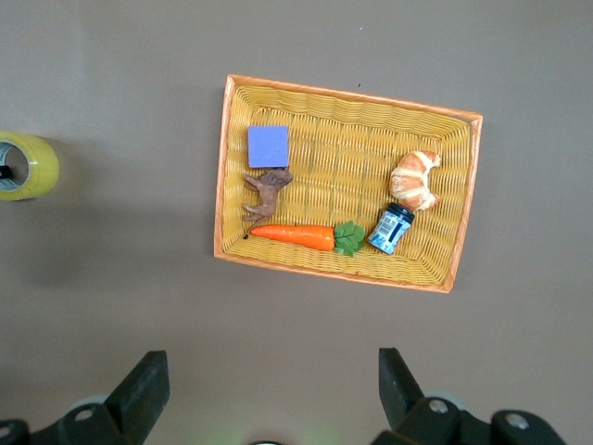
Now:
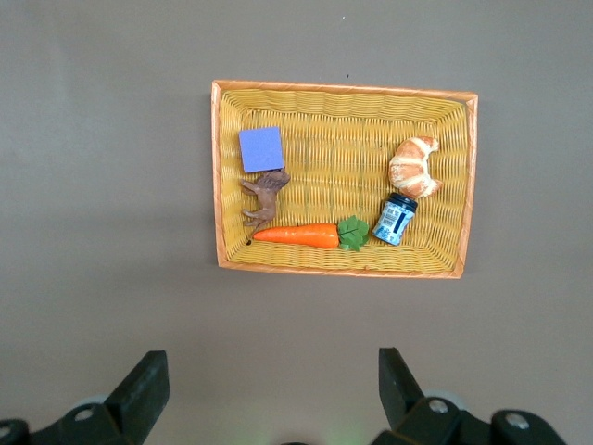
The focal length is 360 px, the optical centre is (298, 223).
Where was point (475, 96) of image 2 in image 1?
[480, 117]
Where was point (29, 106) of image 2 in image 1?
[45, 80]
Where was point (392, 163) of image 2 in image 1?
[394, 174]
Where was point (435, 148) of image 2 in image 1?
[437, 164]
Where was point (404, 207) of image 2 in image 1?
[401, 217]
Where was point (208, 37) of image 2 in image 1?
[227, 33]
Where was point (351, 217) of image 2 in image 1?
[349, 222]
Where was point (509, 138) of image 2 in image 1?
[509, 162]
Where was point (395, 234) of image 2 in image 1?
[389, 243]
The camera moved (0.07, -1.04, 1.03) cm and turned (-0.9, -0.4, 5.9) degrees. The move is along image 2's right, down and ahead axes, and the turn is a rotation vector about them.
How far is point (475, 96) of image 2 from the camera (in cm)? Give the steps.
In image 1: (480, 117)
Lens distortion: small
Without the rotation = (480, 117) rotated by (0.9, 0.4, -5.9) degrees = (472, 92)
Shift in y = 92 - 96 = -4 px, too small to triangulate
Estimated depth ~ 52.1 cm
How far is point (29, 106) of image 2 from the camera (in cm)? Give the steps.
In image 1: (45, 80)
Lens distortion: small
Without the rotation = (45, 80) rotated by (0.9, 0.4, -5.9) degrees = (34, 101)
Shift in x = 34 - 29 = 5 px, too small to triangulate
Estimated depth ~ 58.4 cm
